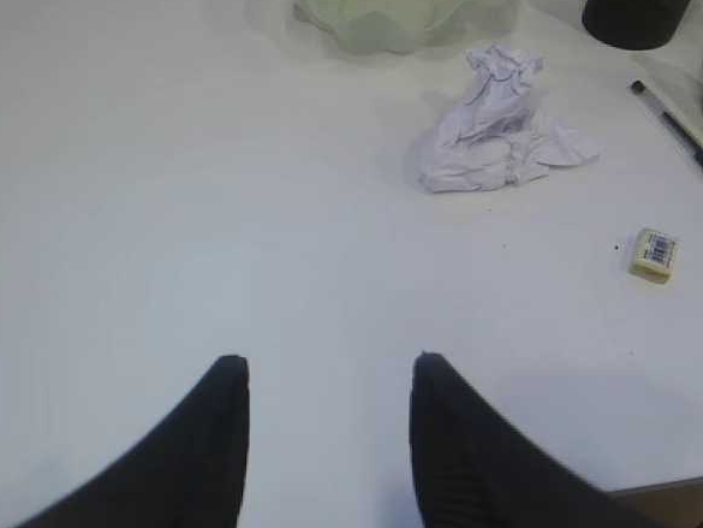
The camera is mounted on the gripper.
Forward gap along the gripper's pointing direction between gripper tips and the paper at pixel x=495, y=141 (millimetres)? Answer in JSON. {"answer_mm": 323}
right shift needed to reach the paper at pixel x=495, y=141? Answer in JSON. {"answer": true}
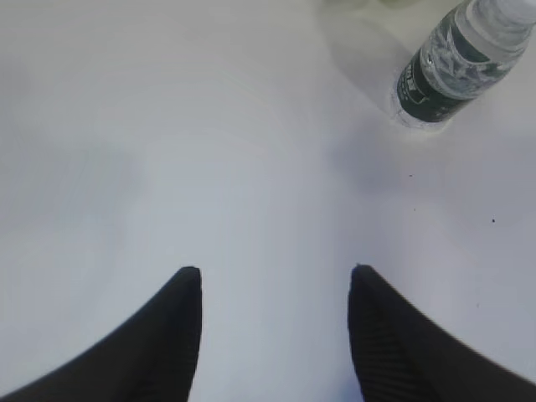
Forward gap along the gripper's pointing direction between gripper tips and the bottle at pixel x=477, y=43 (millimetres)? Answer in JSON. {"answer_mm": 181}
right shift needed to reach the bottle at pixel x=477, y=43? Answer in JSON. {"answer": true}
